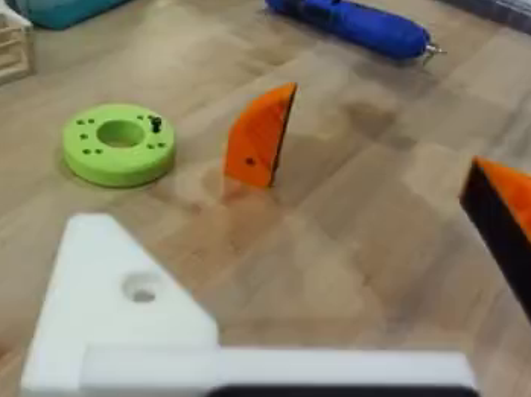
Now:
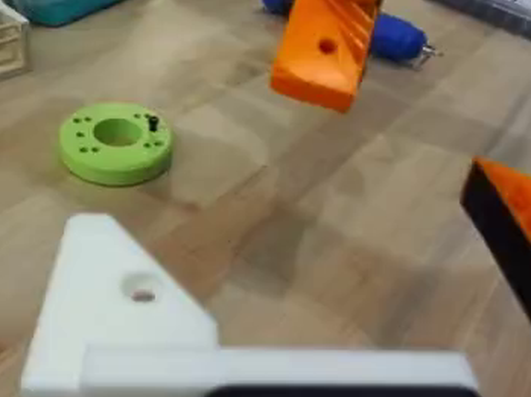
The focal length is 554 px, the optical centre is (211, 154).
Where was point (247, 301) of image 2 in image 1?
[250, 302]
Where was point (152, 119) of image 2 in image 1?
[155, 120]
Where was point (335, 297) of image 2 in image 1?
[339, 297]
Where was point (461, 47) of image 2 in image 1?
[465, 45]
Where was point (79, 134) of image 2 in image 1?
[83, 136]
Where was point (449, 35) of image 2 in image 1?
[453, 33]
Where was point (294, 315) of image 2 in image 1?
[297, 316]
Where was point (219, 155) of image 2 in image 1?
[222, 156]
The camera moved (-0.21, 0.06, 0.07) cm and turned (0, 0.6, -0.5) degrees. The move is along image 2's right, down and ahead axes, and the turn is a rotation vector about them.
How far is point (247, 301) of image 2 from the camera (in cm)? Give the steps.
Match in image 1: (250, 302)
Lens distortion: small
With the camera's turn undone = (250, 302) rotated by (0, -0.6, 0.5) degrees = (243, 302)
Disparity in x = 243 - 247 = -4 px, too small to triangulate
Depth by eye ≈ 34.9 cm
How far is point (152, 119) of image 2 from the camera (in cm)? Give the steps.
Match in image 1: (155, 120)
Lens distortion: small
With the camera's turn undone = (155, 120) rotated by (0, -0.6, 0.5) degrees = (149, 119)
Disparity in x = 149 - 152 = -3 px, too small to triangulate
Depth by eye ≈ 45.5 cm
